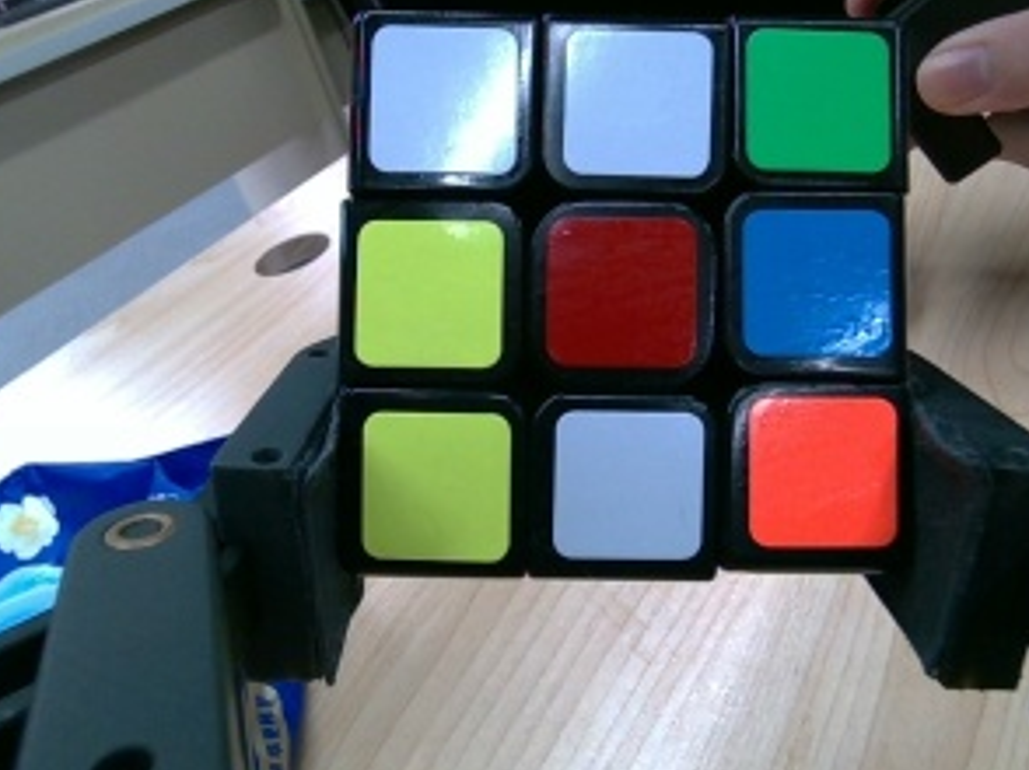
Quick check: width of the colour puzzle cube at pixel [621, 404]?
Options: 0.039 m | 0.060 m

0.060 m

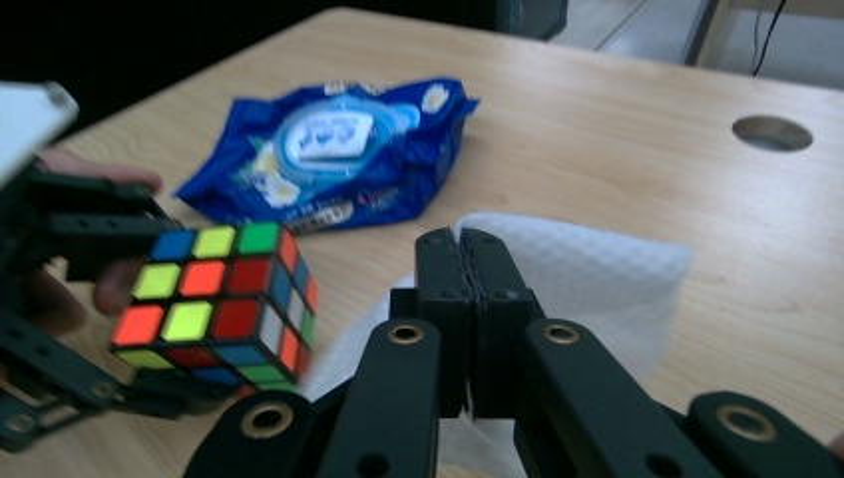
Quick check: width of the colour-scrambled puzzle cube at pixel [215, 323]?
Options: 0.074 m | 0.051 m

0.074 m

